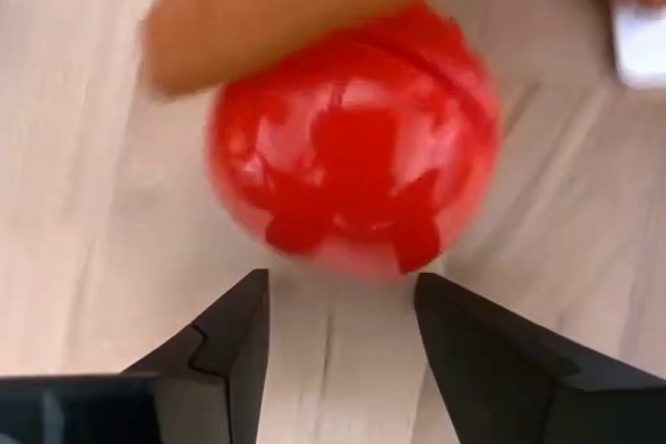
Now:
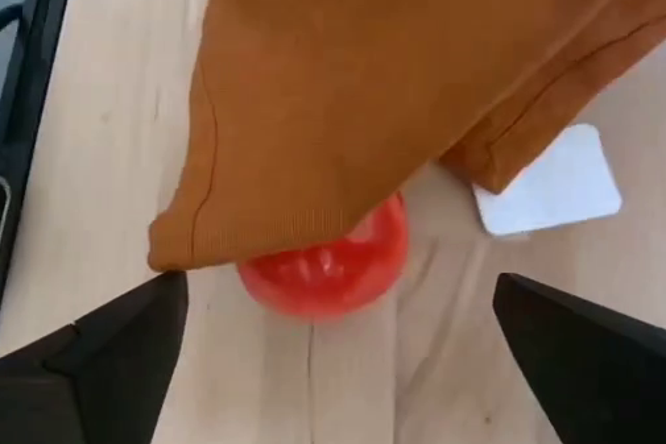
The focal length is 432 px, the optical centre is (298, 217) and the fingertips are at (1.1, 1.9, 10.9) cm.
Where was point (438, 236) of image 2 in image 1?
[542, 72]
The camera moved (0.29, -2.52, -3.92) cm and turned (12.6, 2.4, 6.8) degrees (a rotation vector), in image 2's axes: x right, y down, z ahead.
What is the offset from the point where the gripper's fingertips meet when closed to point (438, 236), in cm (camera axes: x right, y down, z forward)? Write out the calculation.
In image 1: (542, 72)
Lens distortion: small
Without the rotation = (542, 72) rotated by (-12.6, -2.4, -6.8) degrees = (495, 149)
Shift in y = 149 - 236 = -87 px
Pixels from centre = 149 - 217 = -68 px
Depth = (focal length * move down - pixels from centre * move ahead) / shift = (432 * (-2.52) - (-68) * (-3.92)) / (-87) = (-1088.64 - 266.56) / (-87) = -1355.2 / (-87) = 15.6 cm
Right of the camera = (x - centre x) * depth / focal length = (438 - 298) * 15.6 / 432 = 5.1 cm
Down from the camera = (y - centre y) * depth / focal length = (236 - 217) * 15.6 / 432 = 0.7 cm
From the fingertips = (right, down, depth) - fingertips = (5.1, 0.7, 15.6) - (1.1, 1.9, 10.9) = (4.0, -1.2, 4.7) cm
Between the fingers? no
